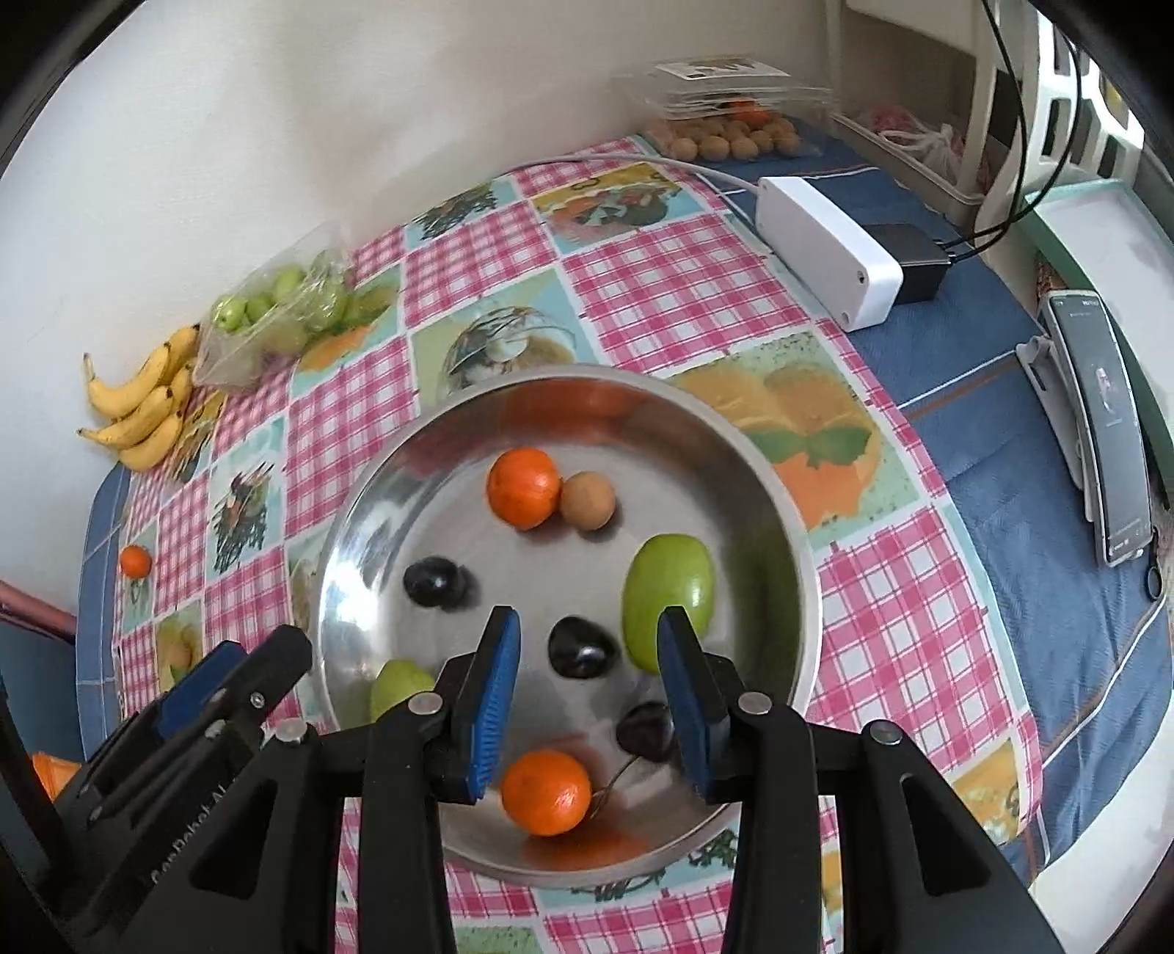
A grasp on the small brown fruit located at (588, 500) requires a jaw opening of about 0.026 metres.
The estimated depth of the steel bowl located at (756, 563) from the camera is 0.177 metres.
The small brown fruit located at (588, 500) appears at a camera distance of 0.197 metres.
